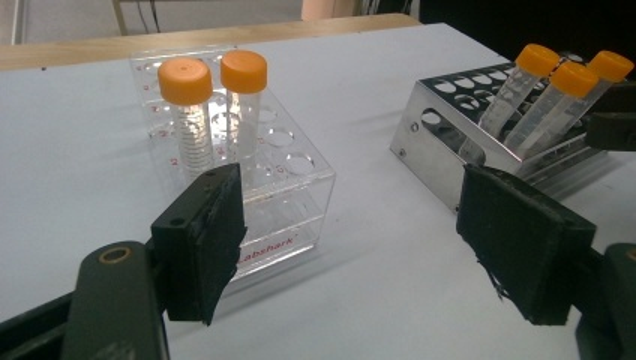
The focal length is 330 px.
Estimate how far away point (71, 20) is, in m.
1.840
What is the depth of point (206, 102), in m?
0.140
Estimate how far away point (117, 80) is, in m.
0.324
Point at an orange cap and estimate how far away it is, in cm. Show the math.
Location: (183, 74)
Opposite edges: (159, 85), (211, 77)
Apparent size = √((211 − 159)² + (85 − 77)²) = 53 px
Physical size ≈ 2.1 cm
Distance = focal length × physical size ÷ apparent size = 330 × 2.1 ÷ 53 = 13.1 cm
